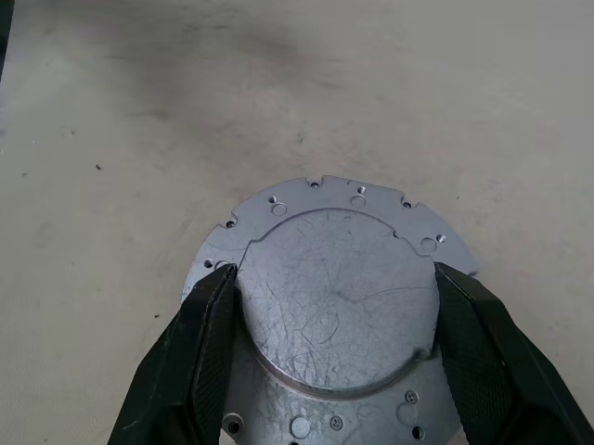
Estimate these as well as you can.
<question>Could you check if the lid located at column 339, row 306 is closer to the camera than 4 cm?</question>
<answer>nope</answer>
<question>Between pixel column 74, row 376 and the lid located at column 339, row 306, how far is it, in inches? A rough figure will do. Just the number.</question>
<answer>4</answer>
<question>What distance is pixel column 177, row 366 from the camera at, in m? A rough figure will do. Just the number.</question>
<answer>0.07</answer>
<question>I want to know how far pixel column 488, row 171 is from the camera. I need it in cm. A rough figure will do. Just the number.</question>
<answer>17</answer>
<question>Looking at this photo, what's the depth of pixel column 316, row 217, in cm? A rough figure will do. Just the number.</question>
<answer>11</answer>
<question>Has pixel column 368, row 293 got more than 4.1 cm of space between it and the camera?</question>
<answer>yep</answer>
